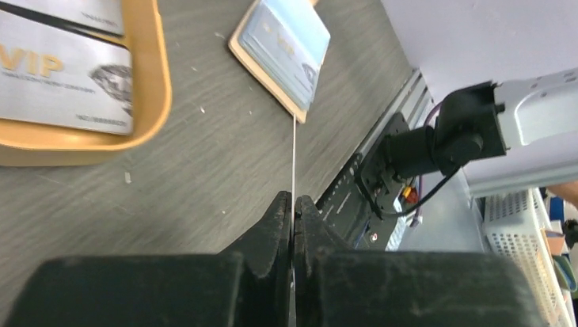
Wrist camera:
**Question:** the point at (x=301, y=151) or the point at (x=404, y=6) nearer to camera
**Answer:** point at (x=301, y=151)

**Question:** the point at (x=282, y=166) or the point at (x=541, y=57) nearer to camera
**Answer:** point at (x=282, y=166)

**Question:** the point at (x=261, y=71) or the point at (x=325, y=176) nearer to camera
**Answer:** point at (x=261, y=71)

